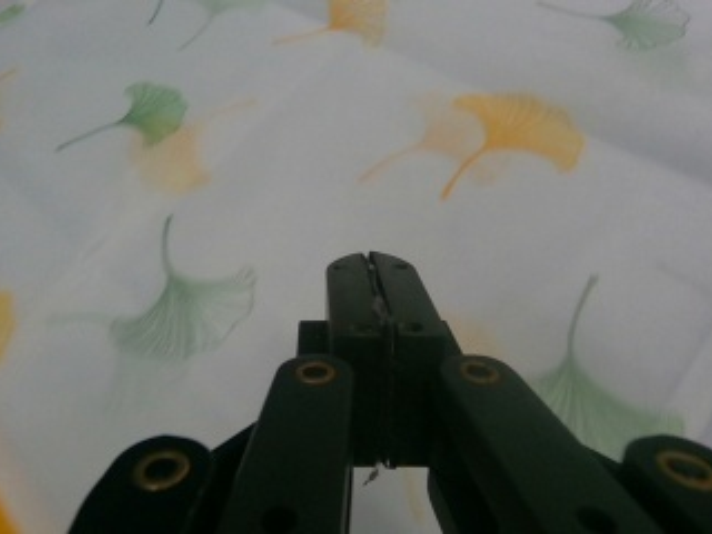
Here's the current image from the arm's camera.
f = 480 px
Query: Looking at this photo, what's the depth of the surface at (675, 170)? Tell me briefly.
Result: It's about 18.3 centimetres away.
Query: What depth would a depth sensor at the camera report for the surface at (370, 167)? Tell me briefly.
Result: 19.4 centimetres.
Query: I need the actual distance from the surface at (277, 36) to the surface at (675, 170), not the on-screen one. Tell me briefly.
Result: approx 18.6 centimetres
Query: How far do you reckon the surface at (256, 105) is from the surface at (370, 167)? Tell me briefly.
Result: It's about 6.5 centimetres.
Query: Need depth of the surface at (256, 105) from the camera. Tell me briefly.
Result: The camera is 21.8 centimetres from the surface at (256, 105).
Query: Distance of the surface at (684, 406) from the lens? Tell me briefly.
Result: Roughly 14.3 centimetres.
